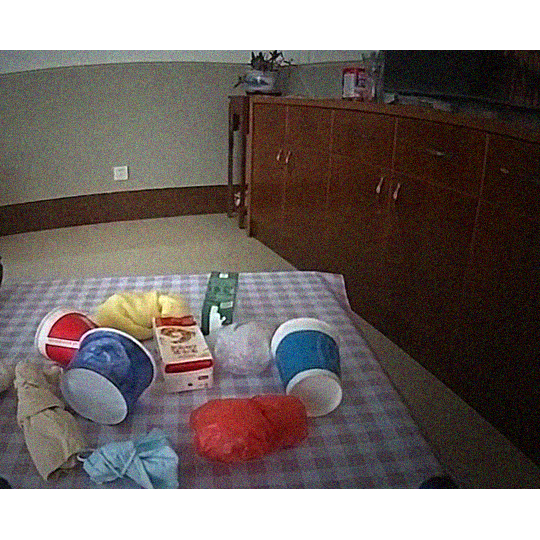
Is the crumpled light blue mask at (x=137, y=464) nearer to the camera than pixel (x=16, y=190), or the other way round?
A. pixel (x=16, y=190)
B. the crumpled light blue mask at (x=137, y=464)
B.
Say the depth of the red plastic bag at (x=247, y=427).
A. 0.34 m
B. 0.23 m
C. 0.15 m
A.
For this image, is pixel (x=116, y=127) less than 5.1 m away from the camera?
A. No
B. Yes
B.
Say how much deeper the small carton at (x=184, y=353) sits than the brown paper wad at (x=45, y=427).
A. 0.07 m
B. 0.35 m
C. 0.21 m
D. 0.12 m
D.
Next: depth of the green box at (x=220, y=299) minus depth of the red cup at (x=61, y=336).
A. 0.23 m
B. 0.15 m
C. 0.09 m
C.
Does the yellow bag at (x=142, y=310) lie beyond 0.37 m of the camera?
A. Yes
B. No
A.
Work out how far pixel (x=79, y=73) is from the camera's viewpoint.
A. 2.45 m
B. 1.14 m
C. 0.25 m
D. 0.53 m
A.
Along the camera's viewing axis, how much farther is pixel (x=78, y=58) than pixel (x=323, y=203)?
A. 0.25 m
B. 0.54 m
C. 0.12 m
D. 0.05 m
B.
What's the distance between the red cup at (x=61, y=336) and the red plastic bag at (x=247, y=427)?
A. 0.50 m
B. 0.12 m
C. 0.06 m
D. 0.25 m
D.
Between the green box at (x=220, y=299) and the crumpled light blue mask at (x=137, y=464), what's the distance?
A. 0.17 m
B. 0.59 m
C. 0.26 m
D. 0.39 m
C.
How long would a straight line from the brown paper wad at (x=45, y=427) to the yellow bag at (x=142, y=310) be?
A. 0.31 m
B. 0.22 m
B.
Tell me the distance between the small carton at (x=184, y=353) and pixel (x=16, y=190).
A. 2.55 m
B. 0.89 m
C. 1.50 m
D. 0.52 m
A.
